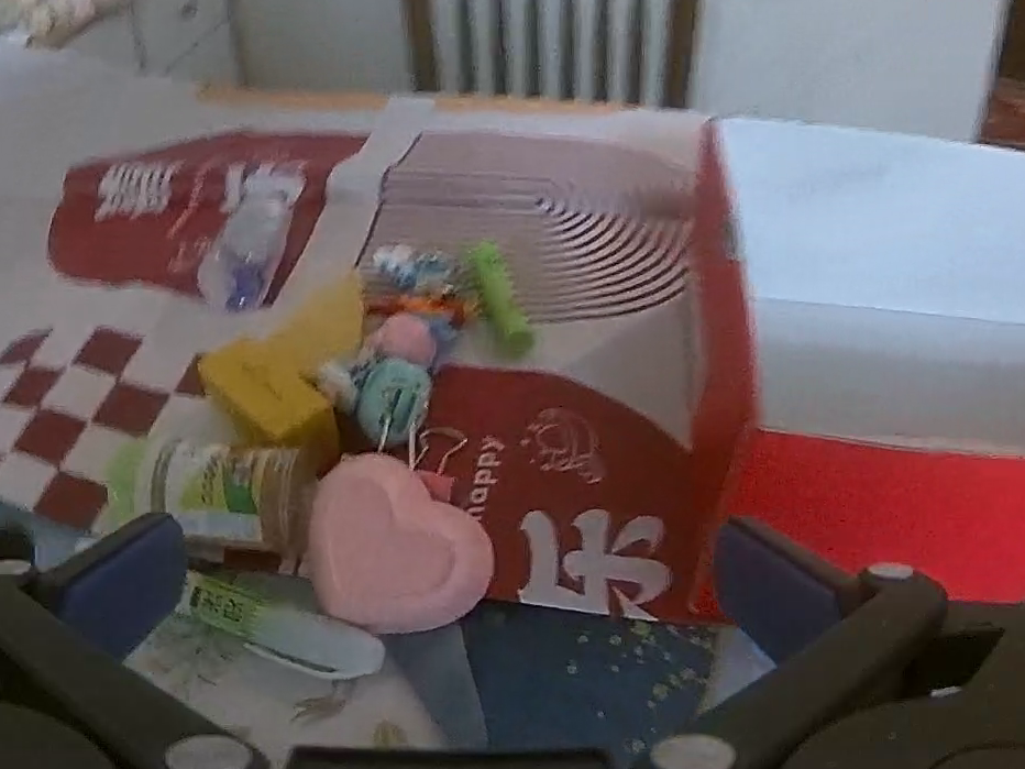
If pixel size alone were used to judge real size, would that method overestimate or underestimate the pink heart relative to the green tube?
overestimate
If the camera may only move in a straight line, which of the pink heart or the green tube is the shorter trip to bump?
the pink heart
